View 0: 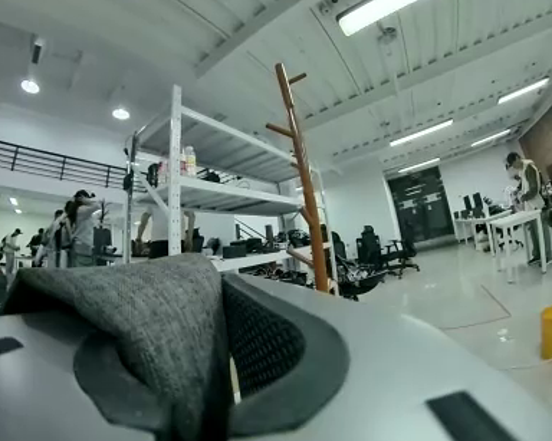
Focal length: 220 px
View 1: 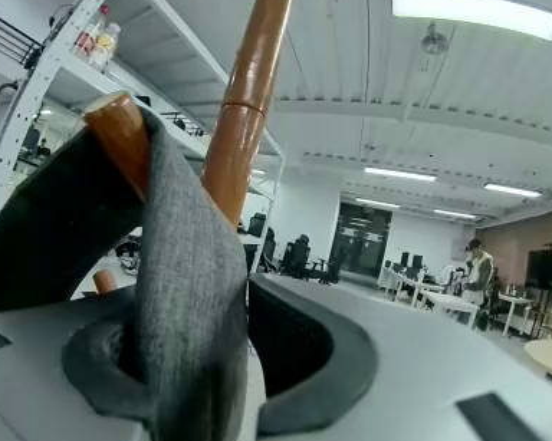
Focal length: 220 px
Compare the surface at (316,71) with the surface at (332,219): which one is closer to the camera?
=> surface at (316,71)
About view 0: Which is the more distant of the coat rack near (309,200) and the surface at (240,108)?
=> surface at (240,108)
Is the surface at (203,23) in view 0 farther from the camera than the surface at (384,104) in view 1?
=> no
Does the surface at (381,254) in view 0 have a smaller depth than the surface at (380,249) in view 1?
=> yes
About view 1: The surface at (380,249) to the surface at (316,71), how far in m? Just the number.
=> 5.38
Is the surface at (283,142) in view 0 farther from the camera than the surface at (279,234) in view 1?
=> no
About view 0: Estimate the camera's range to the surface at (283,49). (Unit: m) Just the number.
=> 1.78
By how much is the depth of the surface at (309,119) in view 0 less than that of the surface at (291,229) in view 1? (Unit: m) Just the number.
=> 2.43
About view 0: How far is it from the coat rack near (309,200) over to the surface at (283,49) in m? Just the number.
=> 1.99
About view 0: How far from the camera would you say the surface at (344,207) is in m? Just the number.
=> 5.78
